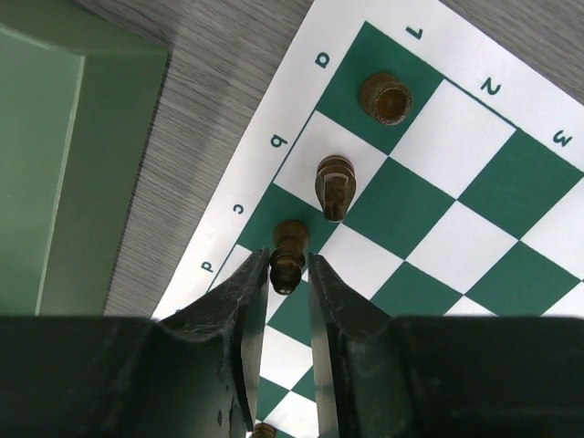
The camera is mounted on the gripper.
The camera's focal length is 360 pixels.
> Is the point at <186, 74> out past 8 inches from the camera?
No
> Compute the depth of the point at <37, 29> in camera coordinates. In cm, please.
Approx. 8.8 centimetres
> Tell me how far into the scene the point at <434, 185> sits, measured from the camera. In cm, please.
Approx. 15.5 centimetres
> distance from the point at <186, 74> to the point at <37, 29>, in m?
Approx. 0.062 metres
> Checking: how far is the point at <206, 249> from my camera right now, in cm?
Approx. 17.9 centimetres
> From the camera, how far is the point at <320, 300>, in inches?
Approx. 3.8 inches
